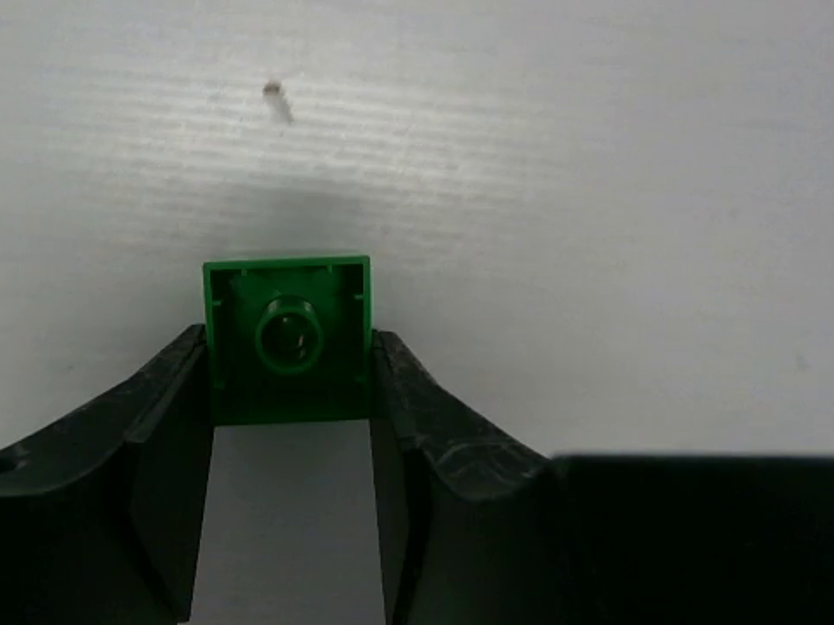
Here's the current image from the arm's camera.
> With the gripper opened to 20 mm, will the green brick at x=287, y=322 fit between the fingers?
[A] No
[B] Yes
[A] No
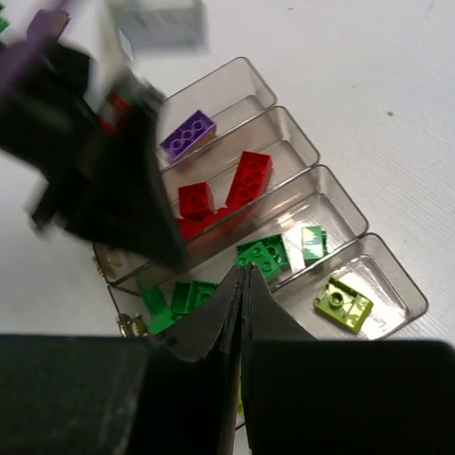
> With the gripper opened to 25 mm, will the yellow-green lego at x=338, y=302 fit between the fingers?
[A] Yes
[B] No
[B] No
